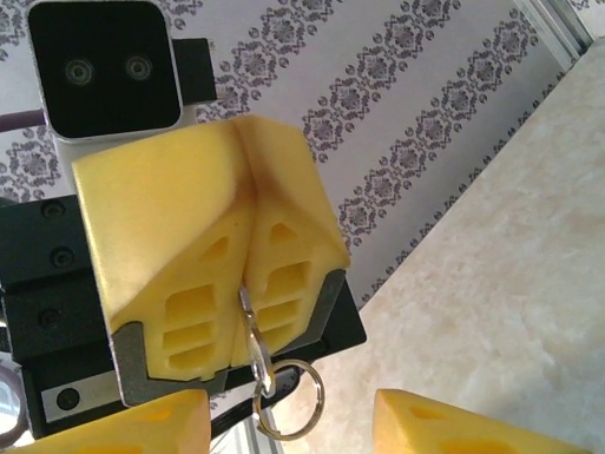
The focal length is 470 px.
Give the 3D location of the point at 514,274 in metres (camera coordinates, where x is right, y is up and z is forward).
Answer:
(0.229, -0.051, 0.504)

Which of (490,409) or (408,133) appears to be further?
(408,133)

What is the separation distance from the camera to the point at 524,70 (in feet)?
2.44

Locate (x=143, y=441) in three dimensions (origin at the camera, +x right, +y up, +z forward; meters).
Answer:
(-0.024, -0.033, 0.069)

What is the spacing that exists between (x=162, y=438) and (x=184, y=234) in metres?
0.03

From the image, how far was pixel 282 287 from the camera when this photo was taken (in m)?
0.10

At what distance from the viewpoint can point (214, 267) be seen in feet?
0.26

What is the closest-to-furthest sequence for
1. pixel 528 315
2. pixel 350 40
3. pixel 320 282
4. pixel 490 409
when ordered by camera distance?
1. pixel 320 282
2. pixel 490 409
3. pixel 528 315
4. pixel 350 40

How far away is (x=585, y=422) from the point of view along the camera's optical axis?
1.152 feet

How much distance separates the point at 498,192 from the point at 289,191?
60.3 centimetres

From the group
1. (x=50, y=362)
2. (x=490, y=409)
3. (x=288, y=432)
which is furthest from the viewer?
(x=288, y=432)

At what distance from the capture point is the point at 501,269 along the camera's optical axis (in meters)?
0.53

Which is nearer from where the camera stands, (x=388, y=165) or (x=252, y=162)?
(x=252, y=162)

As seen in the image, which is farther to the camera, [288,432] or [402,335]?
[288,432]

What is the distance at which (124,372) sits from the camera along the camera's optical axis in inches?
3.70

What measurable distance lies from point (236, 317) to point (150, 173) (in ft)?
0.12

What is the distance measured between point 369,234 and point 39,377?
64.7 centimetres

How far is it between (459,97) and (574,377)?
0.48 metres

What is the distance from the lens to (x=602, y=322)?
1.292 feet

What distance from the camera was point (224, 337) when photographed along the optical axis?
10.1 cm

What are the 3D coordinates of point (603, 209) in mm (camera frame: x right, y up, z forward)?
(303, 18, 472)

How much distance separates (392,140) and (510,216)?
0.731 ft

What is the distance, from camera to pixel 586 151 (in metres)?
0.55
